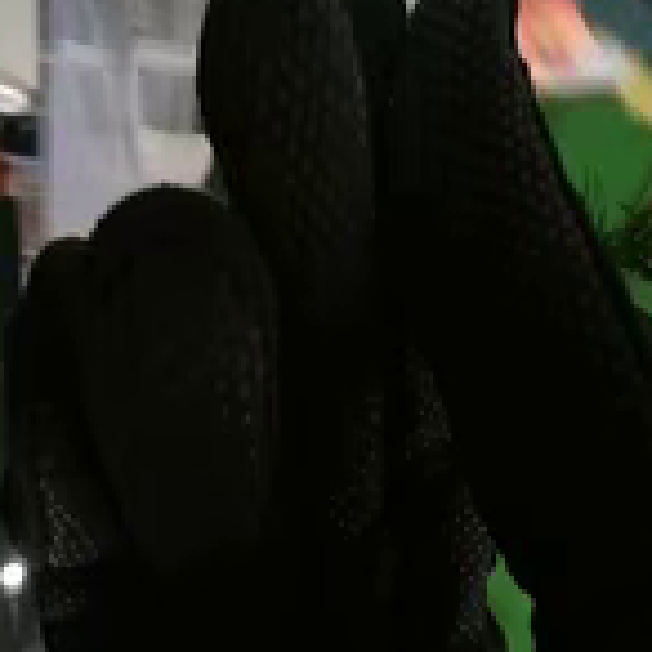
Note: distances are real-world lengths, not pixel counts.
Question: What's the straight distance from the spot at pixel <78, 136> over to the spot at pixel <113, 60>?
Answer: About 0.37 m apart.

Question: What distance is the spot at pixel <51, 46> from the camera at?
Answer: 2.90 m, roughly.

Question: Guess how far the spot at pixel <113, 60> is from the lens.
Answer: The camera is 2.72 m from the spot at pixel <113, 60>.

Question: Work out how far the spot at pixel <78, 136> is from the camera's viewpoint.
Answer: Roughly 2.87 m from the viewpoint.

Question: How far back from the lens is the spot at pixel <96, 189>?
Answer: Looks like 2.84 m.

